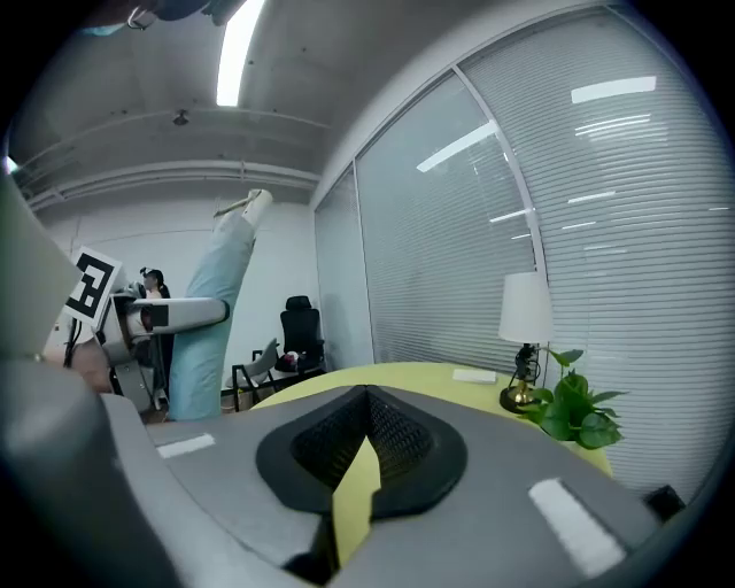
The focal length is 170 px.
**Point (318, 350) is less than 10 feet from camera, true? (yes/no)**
yes

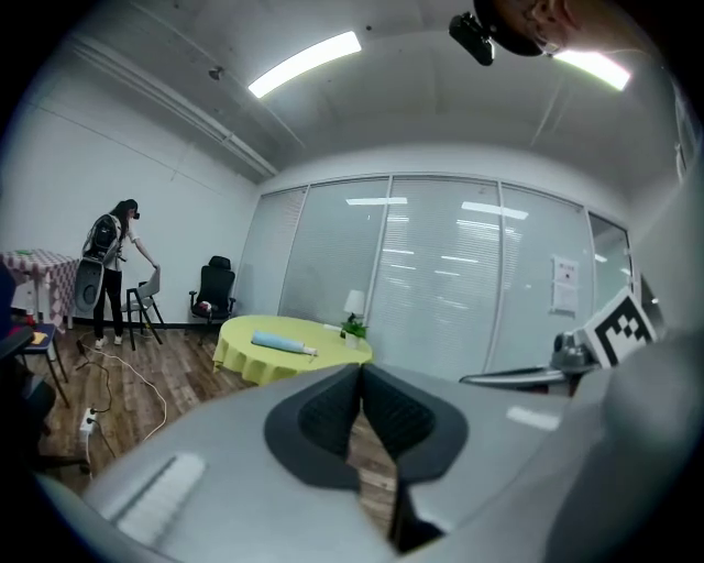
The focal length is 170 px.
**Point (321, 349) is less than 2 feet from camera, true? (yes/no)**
no

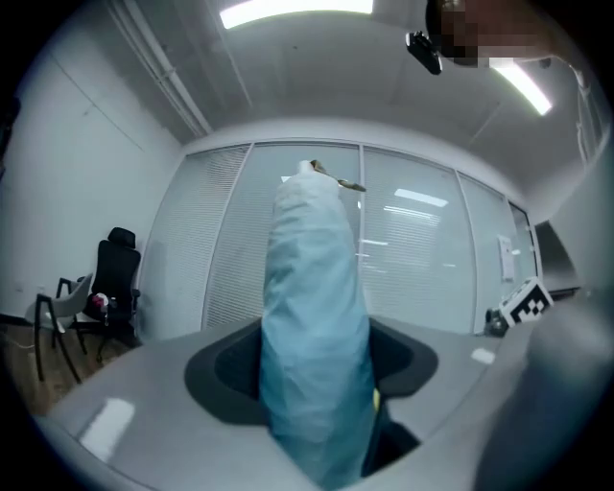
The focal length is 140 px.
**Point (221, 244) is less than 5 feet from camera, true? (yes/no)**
yes

